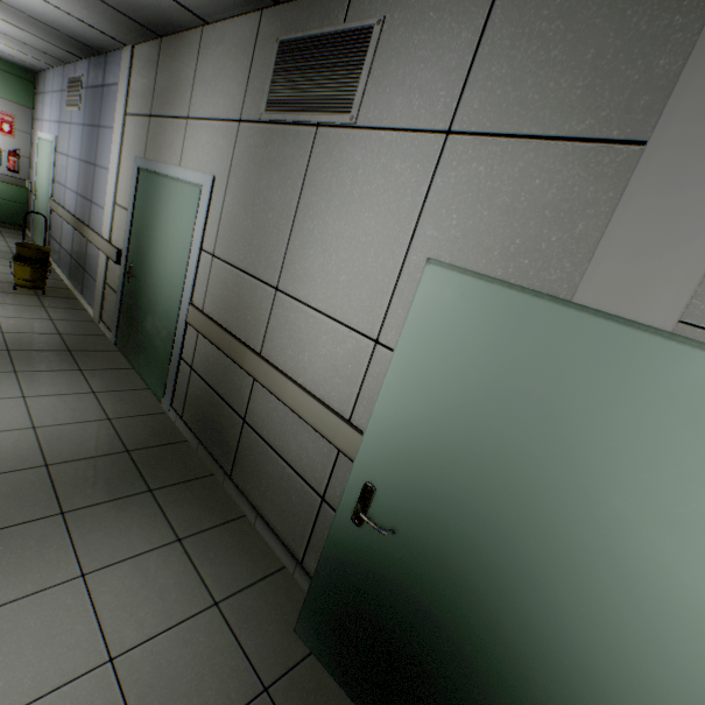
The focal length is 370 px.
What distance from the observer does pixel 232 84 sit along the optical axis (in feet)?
9.39

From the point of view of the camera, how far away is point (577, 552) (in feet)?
3.85

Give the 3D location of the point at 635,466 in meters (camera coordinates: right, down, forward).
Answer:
(0.83, 0.34, 1.08)

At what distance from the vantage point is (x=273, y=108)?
8.20 ft

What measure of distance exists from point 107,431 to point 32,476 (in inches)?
26.0

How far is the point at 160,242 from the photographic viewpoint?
3727mm

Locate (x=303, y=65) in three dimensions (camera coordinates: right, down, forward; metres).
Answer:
(-0.30, -1.74, 2.30)

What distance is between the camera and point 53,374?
3.64 m

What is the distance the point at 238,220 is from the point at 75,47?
4.66 metres

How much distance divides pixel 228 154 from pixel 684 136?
2.77m

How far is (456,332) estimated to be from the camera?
139 centimetres

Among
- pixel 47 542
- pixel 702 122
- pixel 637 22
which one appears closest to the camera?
pixel 702 122

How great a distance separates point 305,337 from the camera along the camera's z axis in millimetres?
2296

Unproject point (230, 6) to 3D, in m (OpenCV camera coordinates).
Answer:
(-0.86, -2.42, 2.67)

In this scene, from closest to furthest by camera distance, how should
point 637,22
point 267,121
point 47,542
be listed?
point 637,22 < point 47,542 < point 267,121

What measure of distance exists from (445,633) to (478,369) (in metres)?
1.06

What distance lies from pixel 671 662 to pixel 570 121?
1.74 meters

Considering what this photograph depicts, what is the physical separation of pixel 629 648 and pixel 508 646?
383 millimetres

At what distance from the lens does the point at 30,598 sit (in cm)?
179

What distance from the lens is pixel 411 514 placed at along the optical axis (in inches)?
60.2

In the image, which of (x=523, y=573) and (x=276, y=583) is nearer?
(x=523, y=573)

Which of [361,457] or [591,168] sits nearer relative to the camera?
[591,168]

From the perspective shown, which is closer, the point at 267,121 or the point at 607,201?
the point at 607,201
